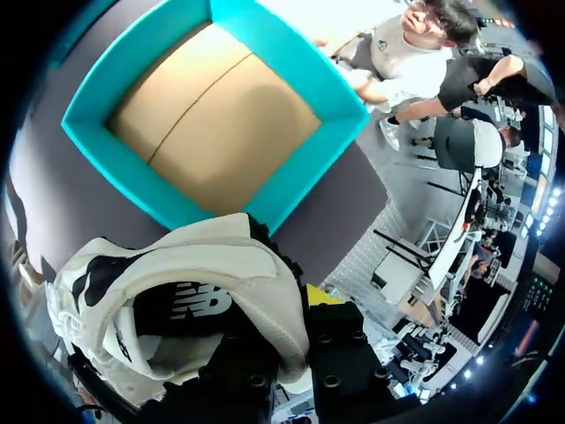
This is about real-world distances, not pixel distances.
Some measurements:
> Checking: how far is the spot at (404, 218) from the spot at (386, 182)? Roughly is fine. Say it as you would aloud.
Sixty-three centimetres
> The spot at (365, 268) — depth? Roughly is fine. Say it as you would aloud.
One hundred ninety centimetres
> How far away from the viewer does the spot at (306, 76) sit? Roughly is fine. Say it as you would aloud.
Twenty-four centimetres
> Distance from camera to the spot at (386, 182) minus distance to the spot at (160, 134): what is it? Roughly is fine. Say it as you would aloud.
One hundred thirty-five centimetres
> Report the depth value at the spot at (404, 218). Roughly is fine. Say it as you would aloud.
One hundred ninety-one centimetres
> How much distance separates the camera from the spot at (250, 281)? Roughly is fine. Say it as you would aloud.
Seven centimetres
